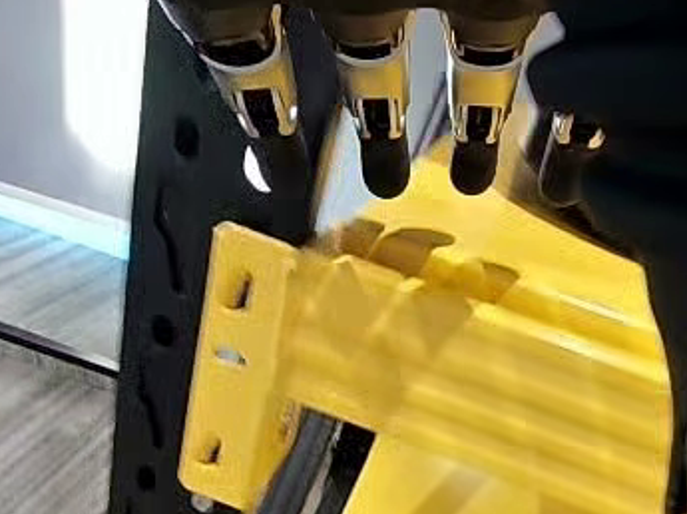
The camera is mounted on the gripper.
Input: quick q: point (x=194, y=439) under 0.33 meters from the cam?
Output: yes
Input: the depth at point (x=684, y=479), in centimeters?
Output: 6.7 centimeters
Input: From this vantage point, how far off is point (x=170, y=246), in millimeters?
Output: 196 millimeters
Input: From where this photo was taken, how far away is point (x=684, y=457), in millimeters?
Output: 65 millimeters
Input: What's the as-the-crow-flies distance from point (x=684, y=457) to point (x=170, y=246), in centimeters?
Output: 16.1 centimeters
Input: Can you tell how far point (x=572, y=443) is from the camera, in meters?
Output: 0.151 meters
